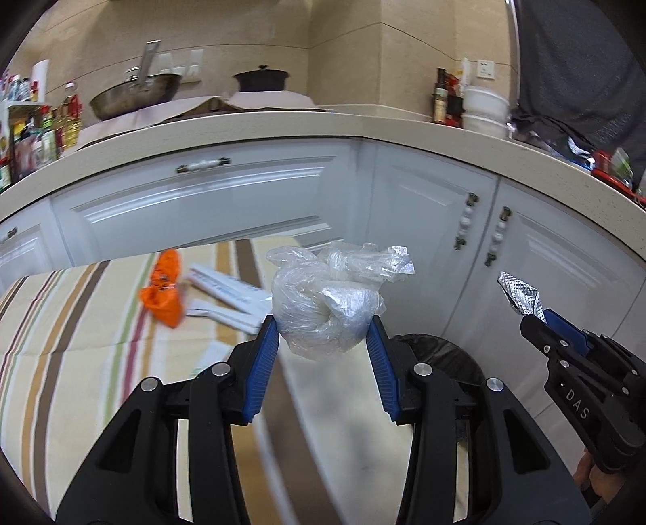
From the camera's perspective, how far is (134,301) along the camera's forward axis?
26.5cm

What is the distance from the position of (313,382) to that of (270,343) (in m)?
0.121

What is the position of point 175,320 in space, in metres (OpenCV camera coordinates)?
(-0.165, 0.066, 0.236)

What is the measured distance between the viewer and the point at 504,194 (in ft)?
1.148

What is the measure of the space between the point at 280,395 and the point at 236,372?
0.133 metres

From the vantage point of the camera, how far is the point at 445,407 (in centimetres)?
5.7

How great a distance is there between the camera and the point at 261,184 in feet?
1.846

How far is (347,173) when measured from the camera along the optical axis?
2.216ft

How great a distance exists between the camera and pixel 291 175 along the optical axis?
59.2 centimetres

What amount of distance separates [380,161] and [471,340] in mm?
498

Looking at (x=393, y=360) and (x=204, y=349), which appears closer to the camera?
(x=393, y=360)

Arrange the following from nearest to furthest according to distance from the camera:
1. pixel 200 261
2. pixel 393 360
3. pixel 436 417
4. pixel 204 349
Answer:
pixel 436 417 < pixel 393 360 < pixel 204 349 < pixel 200 261

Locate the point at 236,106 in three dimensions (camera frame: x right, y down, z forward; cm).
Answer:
(-19.8, -34.9, 46.0)

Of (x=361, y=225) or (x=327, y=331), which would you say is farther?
(x=361, y=225)

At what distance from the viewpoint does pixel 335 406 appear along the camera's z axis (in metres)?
0.181

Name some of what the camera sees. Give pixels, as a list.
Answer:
- striped-cloth desk (81, 323)
- crumpled clear plastic bag (323, 307)

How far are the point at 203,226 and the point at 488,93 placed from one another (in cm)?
95.0

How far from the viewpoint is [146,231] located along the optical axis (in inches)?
17.97
